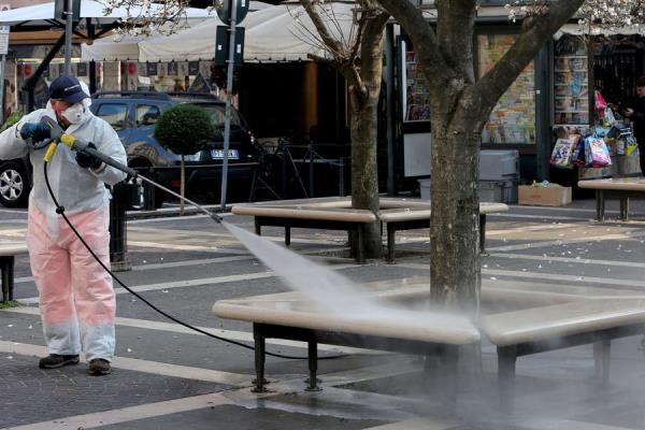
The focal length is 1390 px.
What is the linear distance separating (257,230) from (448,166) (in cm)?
679

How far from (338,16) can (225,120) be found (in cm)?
272

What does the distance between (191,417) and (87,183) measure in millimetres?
1878

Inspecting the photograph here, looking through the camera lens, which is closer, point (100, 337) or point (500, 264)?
point (100, 337)

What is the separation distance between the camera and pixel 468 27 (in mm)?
7867

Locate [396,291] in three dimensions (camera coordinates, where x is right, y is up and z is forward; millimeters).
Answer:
(430, -449, 8141)

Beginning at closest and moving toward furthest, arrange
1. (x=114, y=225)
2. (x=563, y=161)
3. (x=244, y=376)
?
(x=244, y=376), (x=114, y=225), (x=563, y=161)

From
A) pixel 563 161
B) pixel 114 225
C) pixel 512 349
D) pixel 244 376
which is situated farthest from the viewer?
pixel 563 161

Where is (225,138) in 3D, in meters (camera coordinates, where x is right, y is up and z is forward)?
(-1.35, 1.07, 19.41)

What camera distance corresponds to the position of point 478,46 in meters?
21.0

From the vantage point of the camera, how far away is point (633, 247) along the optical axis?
47.3 ft

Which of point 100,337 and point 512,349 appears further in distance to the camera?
point 100,337

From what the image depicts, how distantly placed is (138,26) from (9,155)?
44.1 feet

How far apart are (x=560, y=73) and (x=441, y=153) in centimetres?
1334

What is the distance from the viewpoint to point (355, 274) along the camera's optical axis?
41.8ft

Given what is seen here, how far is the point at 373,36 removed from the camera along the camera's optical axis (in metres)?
13.6

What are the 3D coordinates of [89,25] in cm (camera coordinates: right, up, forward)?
(-433, 353, 2592)

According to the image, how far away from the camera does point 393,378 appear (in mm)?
8078

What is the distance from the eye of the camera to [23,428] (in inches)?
272

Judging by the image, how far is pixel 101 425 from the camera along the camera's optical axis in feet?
22.8

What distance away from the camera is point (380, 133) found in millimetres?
22828

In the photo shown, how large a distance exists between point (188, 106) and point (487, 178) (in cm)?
464

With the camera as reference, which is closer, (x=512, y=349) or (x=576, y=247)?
(x=512, y=349)
